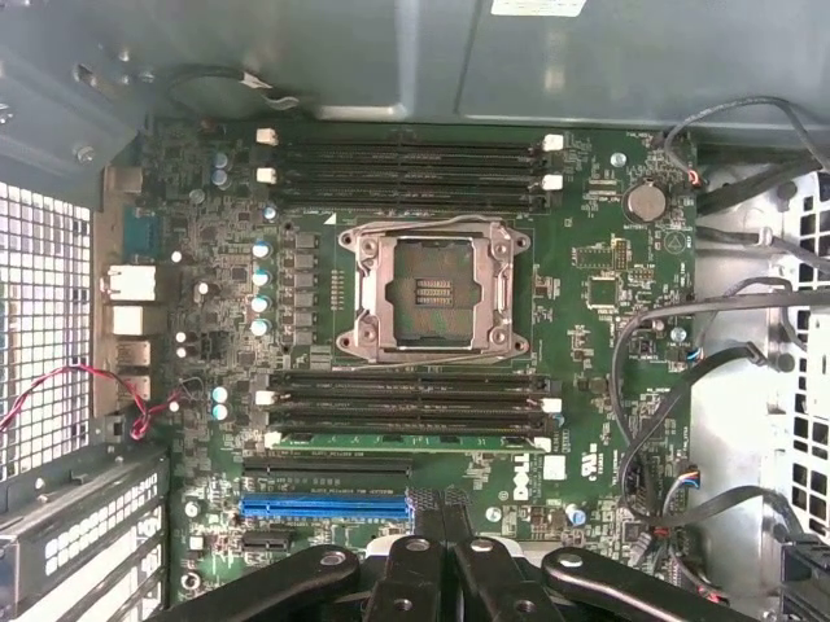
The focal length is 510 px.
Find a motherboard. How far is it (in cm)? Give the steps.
Position in the image: (398, 301)
Edge pixels: (119, 361), (610, 361)
Apparent size = 610 − 119 = 491 px
Real size ≈ 25.8 cm
Depth = focal length × real size / apparent size = 510 × 25.8 / 491 = 26.8 cm
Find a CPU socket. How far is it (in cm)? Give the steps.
Position in the image: (433, 281)
Edge pixels: (355, 289), (510, 291)
Apparent size = √((510 − 355)² + (291 − 289)²) = 155 px
Real size ≈ 8.3 cm
Depth = focal length × real size / apparent size = 510 × 8.3 / 155 = 27.3 cm
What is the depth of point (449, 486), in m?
0.279
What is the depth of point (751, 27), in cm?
17.9
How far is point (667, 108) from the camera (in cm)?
25.2
